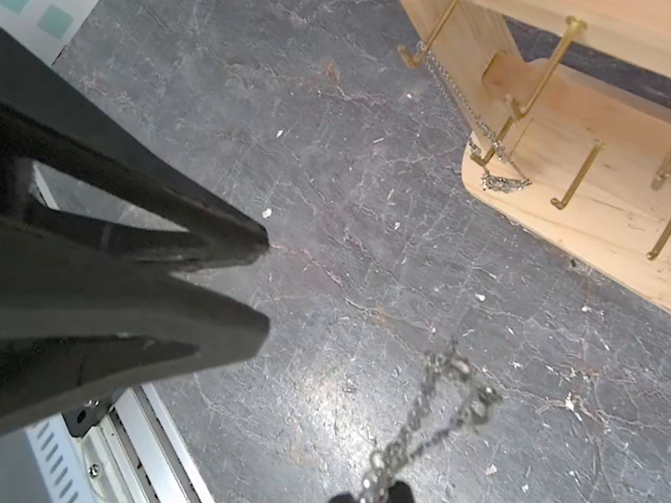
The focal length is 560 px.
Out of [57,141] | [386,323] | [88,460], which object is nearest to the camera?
[57,141]

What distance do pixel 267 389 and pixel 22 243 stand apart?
0.299m

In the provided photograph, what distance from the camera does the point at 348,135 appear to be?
1.308 ft

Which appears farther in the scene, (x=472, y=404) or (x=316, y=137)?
(x=316, y=137)

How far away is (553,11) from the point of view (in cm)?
16.4

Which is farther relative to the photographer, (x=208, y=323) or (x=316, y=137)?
(x=316, y=137)

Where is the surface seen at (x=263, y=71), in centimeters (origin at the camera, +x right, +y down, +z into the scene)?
(-5.8, -13.8, 45.2)

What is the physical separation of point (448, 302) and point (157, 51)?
362 mm

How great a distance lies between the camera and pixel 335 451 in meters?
0.354

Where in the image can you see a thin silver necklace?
[406, 429]

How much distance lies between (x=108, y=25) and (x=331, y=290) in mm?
381

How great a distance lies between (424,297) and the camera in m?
0.346

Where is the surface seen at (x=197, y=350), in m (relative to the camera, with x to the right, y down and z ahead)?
(-0.033, 0.022, 0.139)

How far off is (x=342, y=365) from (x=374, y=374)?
23 mm

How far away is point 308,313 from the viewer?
1.262ft

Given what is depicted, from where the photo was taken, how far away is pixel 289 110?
1.412 feet

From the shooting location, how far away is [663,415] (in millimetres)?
273

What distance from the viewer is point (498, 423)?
0.311 metres
